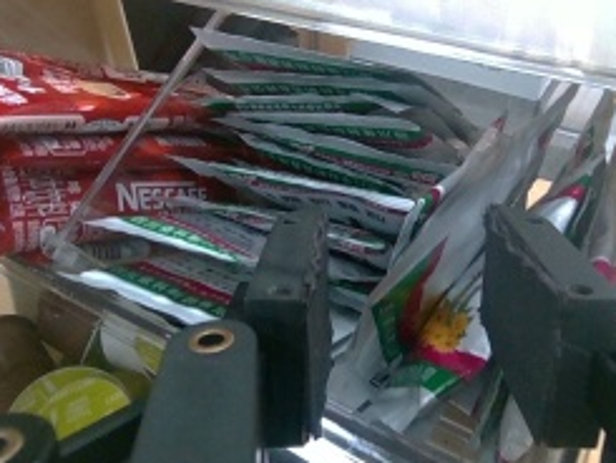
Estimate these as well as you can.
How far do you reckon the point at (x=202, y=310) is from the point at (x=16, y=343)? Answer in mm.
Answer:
approx. 200 millimeters
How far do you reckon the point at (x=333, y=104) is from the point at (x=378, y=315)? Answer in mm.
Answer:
approx. 64 millimeters
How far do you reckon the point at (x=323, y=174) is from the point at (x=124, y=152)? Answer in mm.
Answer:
approx. 57 millimeters
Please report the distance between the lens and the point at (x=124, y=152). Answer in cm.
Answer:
approx. 15.9 centimeters
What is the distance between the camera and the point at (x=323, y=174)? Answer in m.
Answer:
approx. 0.165 meters
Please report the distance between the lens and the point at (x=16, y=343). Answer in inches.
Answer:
approx. 11.0 inches
